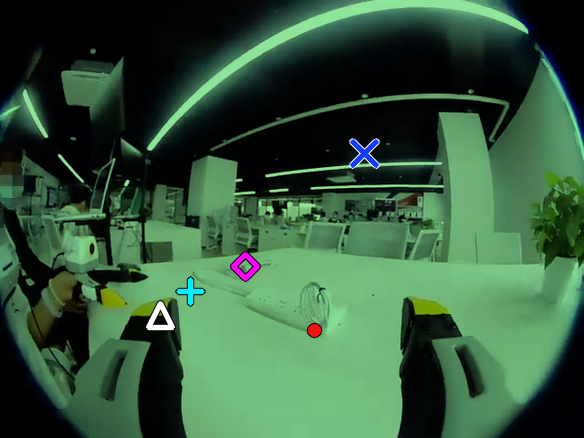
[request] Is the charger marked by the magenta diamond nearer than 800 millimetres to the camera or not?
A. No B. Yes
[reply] B
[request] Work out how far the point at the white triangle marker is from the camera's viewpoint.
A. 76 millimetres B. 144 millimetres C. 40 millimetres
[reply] A
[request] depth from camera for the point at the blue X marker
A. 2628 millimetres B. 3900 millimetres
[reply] B
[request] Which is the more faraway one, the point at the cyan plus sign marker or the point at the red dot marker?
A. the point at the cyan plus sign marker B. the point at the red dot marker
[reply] A
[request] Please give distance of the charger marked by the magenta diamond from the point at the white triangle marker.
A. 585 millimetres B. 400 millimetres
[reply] A
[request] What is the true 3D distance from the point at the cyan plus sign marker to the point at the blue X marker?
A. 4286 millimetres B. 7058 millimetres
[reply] A
